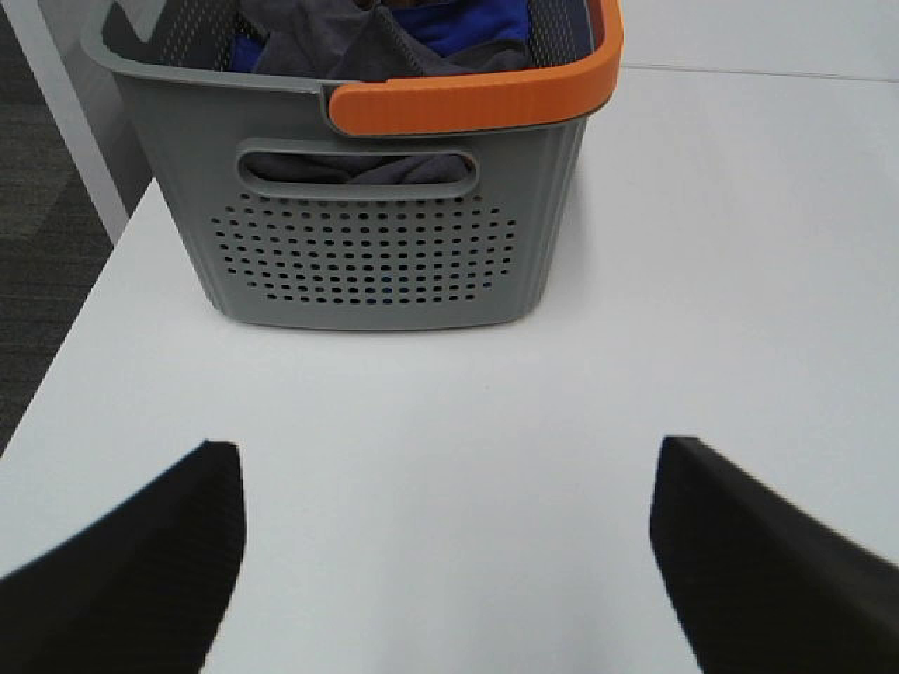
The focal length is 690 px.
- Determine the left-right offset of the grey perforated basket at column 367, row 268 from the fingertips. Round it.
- 4 centimetres to the left
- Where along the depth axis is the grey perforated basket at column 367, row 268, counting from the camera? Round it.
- About 41 centimetres
